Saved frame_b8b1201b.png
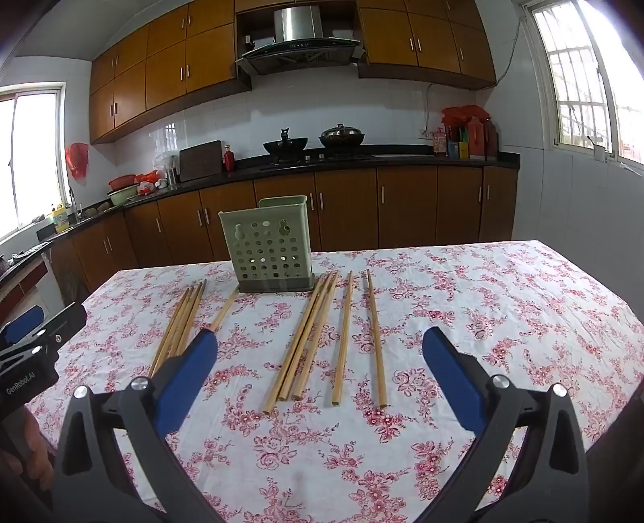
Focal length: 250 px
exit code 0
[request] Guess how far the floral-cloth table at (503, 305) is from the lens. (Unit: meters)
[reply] 0.292 m
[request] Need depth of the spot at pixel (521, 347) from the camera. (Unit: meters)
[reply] 0.215 m
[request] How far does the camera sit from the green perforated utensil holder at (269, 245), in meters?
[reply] 0.363 m
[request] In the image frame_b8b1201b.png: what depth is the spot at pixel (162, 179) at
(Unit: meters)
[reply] 1.797 m
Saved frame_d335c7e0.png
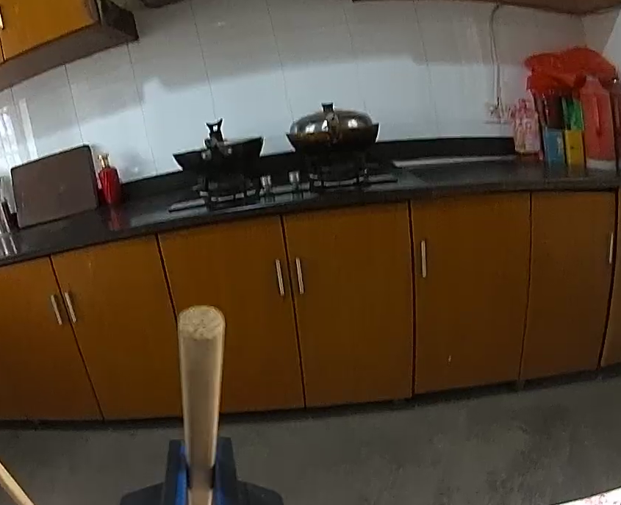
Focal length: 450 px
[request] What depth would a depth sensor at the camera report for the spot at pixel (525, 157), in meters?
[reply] 1.727 m
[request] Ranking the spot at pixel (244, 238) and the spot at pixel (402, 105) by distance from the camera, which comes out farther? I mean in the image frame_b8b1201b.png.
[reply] the spot at pixel (402, 105)
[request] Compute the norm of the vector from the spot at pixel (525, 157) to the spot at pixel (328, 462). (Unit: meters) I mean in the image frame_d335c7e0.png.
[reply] 1.425 m
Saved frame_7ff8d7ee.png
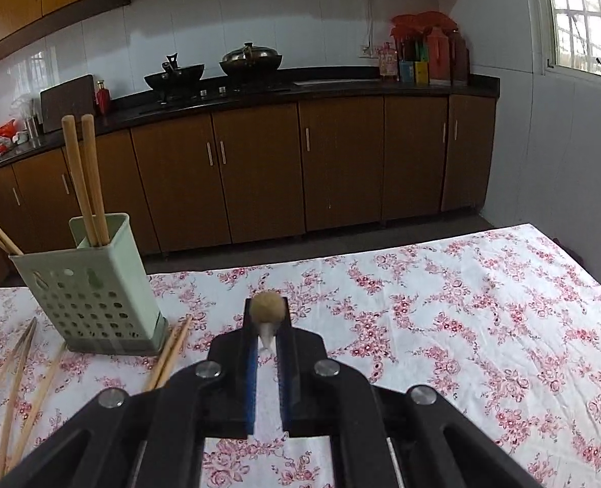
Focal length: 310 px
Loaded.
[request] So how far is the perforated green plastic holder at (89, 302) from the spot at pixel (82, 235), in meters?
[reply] 0.069 m
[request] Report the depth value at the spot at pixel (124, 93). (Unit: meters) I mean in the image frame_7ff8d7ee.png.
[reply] 1.497 m
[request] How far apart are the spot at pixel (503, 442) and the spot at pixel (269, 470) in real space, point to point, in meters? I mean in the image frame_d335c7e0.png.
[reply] 0.765 m
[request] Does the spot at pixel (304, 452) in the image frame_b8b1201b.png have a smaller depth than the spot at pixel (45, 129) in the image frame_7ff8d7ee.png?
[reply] yes
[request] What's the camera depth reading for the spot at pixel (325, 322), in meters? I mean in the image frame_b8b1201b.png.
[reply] 0.317 m
